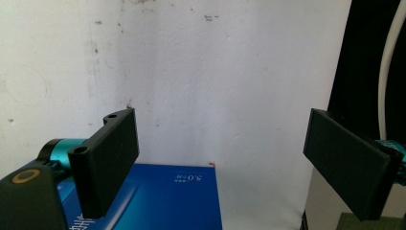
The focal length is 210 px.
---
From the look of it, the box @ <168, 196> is 22.1 cm from the camera.
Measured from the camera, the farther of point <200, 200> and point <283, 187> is point <283, 187>.
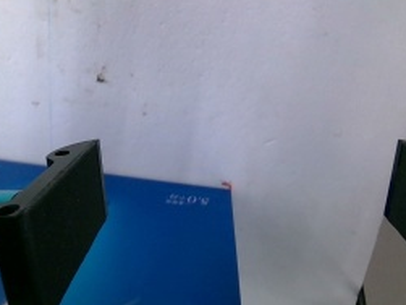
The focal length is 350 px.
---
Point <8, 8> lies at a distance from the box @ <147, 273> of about 21.6 cm.
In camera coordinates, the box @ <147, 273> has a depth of 18.8 cm.
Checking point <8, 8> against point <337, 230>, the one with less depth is point <8, 8>.
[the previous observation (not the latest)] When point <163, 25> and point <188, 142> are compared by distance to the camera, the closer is point <163, 25>.
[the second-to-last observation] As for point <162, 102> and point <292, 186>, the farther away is point <292, 186>.
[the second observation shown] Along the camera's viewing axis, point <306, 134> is 28.7 cm out.
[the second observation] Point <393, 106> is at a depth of 27.8 cm.
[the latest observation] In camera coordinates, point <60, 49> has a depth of 26.9 cm.
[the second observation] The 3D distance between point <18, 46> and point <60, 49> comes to 3.2 cm.
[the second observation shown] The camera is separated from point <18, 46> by 26.9 cm.
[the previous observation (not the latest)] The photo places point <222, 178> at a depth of 29.4 cm.
